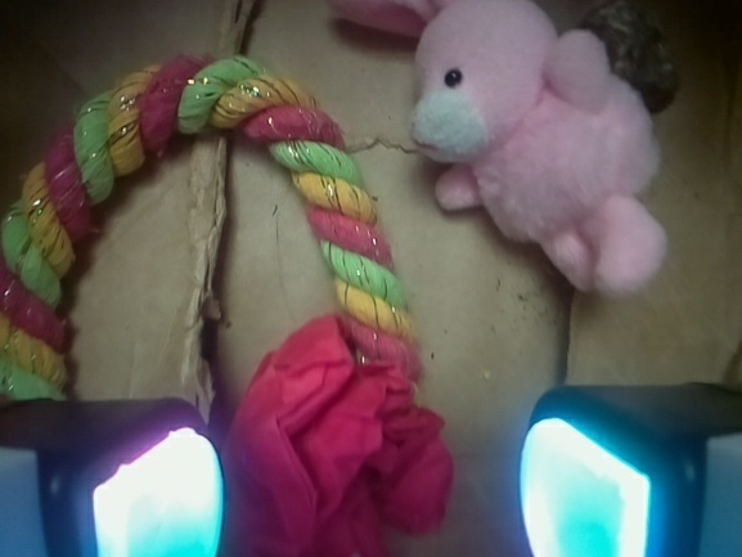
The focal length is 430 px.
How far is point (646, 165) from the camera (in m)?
0.093
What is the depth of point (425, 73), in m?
0.099
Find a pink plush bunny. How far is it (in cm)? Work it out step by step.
Location: (548, 140)
Edge pixels: (435, 160), (607, 65)
Apparent size = √((607 − 435)² + (160 − 65)²) = 196 px
Actual size ≈ 4.3 cm
Depth = focal length × actual size / apparent size = 430 × 4.3 / 196 = 9.4 cm
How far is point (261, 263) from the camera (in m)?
0.119
